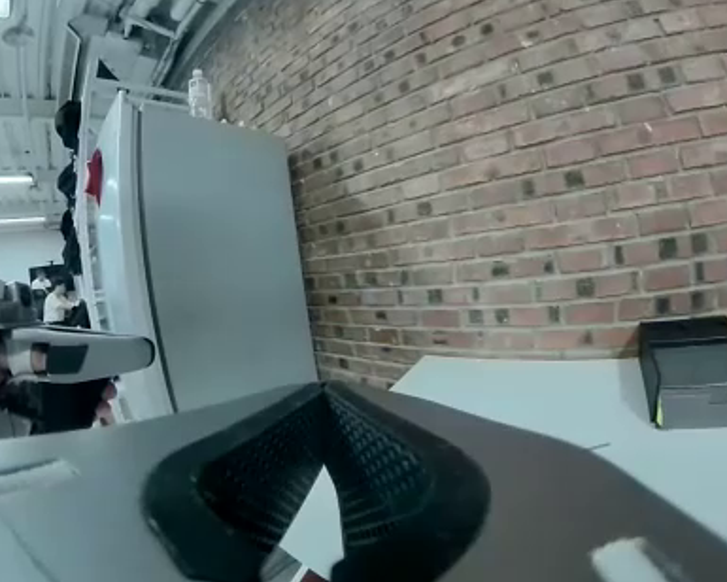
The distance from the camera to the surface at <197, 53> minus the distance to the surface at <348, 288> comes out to 30.0 cm.
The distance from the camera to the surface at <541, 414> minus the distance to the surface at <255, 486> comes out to 39.3 cm.
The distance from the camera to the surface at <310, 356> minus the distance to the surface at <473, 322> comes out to 25.3 cm.
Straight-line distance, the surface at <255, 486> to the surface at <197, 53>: 216.9 cm.
